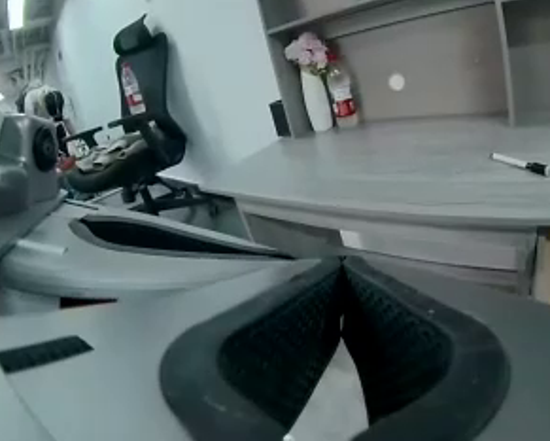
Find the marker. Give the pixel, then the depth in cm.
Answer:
(526, 165), 32.3 cm

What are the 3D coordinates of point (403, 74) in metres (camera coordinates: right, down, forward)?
(0.344, -0.381, 0.645)

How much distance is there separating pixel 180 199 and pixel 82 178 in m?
0.55

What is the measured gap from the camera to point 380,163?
0.53 metres

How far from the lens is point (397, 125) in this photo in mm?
675

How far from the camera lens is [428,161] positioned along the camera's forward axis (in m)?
0.46

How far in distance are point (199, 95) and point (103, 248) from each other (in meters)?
1.46

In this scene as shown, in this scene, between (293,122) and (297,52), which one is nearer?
(297,52)

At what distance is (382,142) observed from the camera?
2.002ft

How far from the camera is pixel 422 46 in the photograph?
1.844 feet

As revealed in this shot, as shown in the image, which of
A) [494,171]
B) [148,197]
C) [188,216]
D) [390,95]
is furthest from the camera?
[188,216]

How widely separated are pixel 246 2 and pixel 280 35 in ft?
1.08

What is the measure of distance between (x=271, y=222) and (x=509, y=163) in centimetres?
59.5

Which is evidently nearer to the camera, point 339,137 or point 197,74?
point 339,137

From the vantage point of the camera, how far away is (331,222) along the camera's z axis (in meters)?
0.54

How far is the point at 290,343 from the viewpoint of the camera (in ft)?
0.28

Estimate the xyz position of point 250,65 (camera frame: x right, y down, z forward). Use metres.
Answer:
(-0.119, -0.595, 1.024)

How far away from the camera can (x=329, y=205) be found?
469 mm
